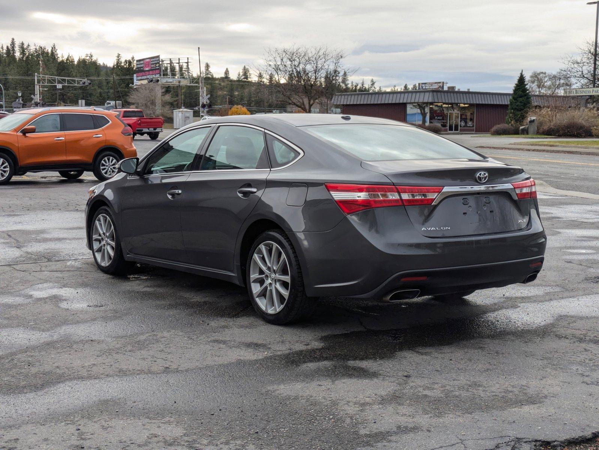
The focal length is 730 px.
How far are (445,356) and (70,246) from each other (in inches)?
229

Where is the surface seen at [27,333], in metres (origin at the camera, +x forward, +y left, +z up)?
(5.29, 1.97, -0.79)

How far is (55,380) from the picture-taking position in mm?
4262

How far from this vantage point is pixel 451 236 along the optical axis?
485cm

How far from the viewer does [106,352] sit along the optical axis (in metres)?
4.84

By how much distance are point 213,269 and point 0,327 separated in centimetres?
167

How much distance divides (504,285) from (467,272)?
51cm

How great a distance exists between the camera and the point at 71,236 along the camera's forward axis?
996 centimetres

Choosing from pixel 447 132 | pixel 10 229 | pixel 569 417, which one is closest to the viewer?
pixel 569 417

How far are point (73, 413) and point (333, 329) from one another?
2177 mm

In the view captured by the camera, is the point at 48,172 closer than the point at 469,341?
No

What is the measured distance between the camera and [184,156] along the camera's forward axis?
649 cm

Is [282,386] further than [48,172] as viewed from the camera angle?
No

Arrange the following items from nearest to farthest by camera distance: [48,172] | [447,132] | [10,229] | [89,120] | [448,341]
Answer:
1. [448,341]
2. [10,229]
3. [89,120]
4. [48,172]
5. [447,132]

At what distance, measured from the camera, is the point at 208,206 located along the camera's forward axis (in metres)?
5.91

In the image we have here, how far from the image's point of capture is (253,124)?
5934mm

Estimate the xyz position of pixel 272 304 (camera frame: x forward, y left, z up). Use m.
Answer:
(5.48, 0.20, -0.60)

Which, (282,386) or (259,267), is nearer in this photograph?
(282,386)

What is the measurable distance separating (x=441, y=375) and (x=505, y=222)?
1.35 meters

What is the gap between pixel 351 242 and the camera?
15.9 feet

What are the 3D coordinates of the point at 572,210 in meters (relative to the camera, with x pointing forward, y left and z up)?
(12.82, -4.82, 0.26)

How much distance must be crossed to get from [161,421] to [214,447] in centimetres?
44

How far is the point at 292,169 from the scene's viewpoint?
5320 mm
